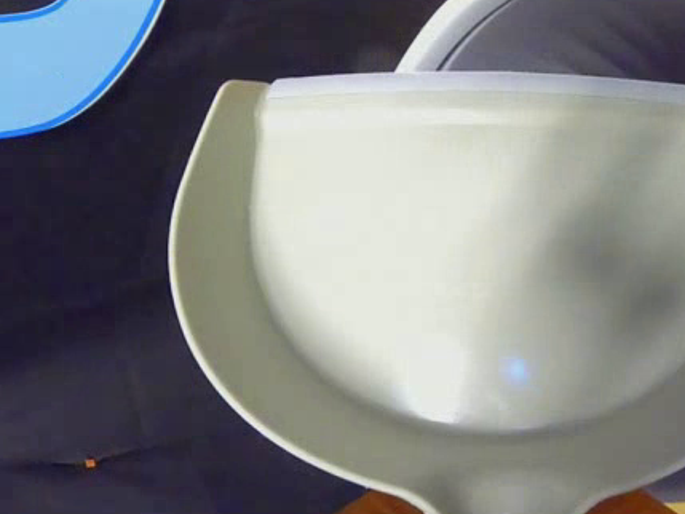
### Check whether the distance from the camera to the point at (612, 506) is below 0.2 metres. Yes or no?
yes

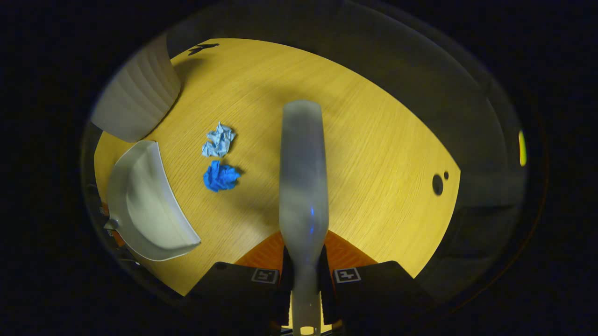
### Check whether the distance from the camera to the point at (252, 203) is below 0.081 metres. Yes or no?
no

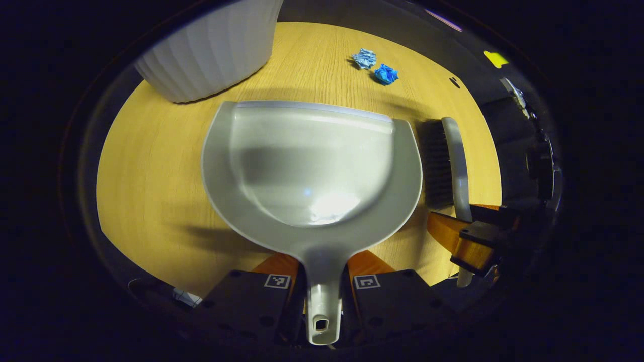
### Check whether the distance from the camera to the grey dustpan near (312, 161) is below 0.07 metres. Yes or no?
no

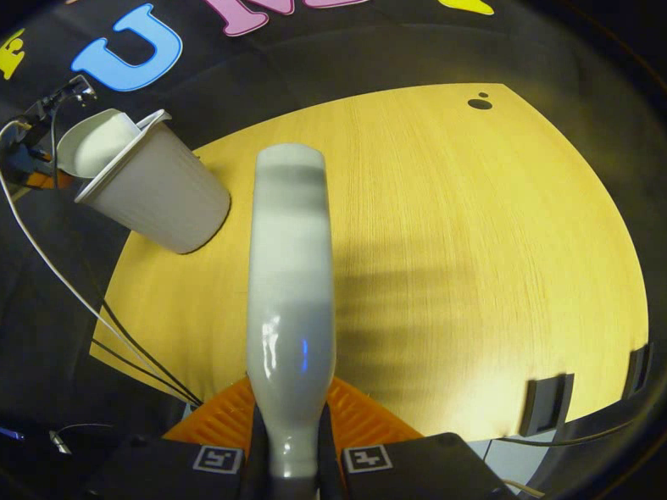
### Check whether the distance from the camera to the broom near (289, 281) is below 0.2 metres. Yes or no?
yes

